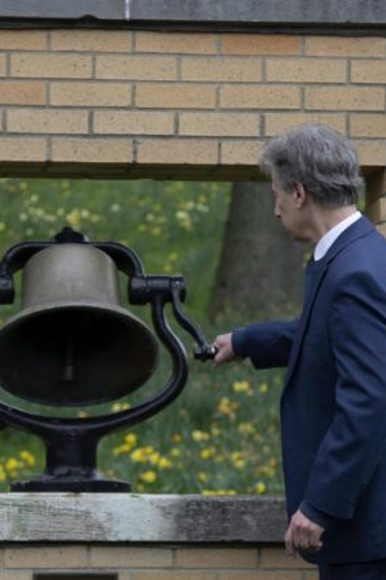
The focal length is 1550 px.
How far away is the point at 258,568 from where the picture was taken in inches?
181

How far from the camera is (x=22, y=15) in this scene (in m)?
4.61

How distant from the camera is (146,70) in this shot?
4.67 metres

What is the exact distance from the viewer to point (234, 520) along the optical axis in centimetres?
454

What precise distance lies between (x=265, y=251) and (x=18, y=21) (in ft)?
25.7

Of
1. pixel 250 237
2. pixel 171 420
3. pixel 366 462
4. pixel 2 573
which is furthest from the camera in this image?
pixel 250 237

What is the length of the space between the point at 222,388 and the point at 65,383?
5175 mm

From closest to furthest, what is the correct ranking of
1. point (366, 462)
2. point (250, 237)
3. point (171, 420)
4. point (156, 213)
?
1. point (366, 462)
2. point (171, 420)
3. point (250, 237)
4. point (156, 213)

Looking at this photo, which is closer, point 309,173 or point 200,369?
point 309,173

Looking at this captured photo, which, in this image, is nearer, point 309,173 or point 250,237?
point 309,173

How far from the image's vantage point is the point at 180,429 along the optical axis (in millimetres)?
9477

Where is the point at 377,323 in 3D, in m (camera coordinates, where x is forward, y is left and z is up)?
(3.88, -0.46, -0.08)

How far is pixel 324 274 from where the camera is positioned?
159 inches

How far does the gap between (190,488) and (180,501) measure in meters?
3.88

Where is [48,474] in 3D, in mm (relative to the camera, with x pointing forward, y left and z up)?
(4699, 443, -563)

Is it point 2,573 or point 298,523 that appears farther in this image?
point 2,573

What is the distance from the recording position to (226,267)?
12.5 m

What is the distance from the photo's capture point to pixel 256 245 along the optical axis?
40.7 ft

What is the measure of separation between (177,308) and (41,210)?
10.2 m

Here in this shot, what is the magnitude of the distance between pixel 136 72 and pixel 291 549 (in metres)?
1.57

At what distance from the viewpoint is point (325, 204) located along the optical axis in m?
4.09

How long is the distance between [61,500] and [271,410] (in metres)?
5.18

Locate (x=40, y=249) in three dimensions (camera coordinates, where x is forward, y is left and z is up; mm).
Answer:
(4780, 473, 124)
